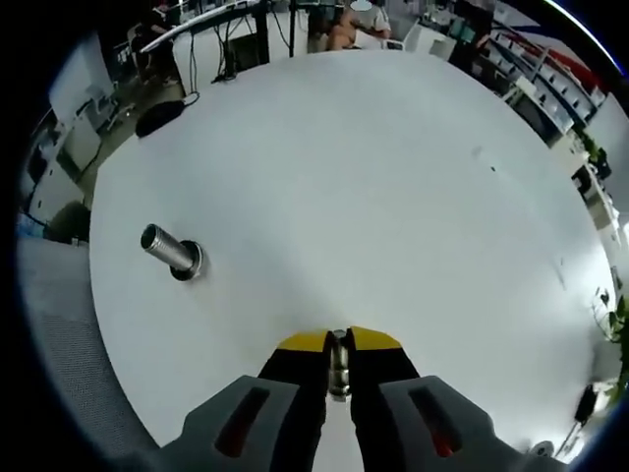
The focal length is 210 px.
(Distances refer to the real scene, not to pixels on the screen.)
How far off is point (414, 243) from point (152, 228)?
21.0 centimetres

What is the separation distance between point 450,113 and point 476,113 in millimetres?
123

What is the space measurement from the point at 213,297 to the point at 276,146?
6.85 inches

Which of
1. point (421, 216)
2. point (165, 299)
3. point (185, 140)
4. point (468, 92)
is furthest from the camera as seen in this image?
point (468, 92)

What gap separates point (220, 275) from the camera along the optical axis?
0.157 meters

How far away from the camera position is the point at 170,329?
0.432ft

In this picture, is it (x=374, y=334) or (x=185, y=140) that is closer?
(x=374, y=334)

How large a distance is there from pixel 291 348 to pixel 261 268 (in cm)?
9.5

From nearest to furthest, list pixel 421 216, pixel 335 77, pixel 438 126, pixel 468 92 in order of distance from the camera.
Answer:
pixel 421 216 → pixel 438 126 → pixel 335 77 → pixel 468 92

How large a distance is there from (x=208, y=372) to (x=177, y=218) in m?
0.151

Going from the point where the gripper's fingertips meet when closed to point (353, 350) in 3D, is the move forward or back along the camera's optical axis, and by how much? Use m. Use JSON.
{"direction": "back", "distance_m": 0.048}

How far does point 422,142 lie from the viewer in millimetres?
247

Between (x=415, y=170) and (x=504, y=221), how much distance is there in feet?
0.492

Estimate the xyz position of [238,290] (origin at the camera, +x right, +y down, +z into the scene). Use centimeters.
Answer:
(-7.4, 4.3, 15.4)

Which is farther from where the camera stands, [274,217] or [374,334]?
[274,217]

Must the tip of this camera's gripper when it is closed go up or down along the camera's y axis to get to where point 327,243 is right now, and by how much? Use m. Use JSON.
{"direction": "up", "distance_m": 0.050}

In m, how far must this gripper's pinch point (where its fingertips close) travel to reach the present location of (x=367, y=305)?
0.036

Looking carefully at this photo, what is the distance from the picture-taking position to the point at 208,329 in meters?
0.138

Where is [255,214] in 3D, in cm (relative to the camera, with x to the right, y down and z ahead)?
(-6.8, -2.0, 18.2)

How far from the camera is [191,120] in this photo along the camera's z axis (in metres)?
0.242

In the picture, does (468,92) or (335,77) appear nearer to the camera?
(335,77)

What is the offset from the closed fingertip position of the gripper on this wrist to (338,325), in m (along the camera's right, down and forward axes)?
(-0.004, 0.013, 0.023)

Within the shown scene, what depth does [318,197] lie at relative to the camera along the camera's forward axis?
19.4 cm

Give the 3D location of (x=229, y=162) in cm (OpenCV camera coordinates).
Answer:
(-11.2, -8.4, 20.6)

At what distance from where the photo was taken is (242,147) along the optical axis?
21.6 centimetres

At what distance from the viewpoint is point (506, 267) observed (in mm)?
181

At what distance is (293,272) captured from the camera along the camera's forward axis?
164mm
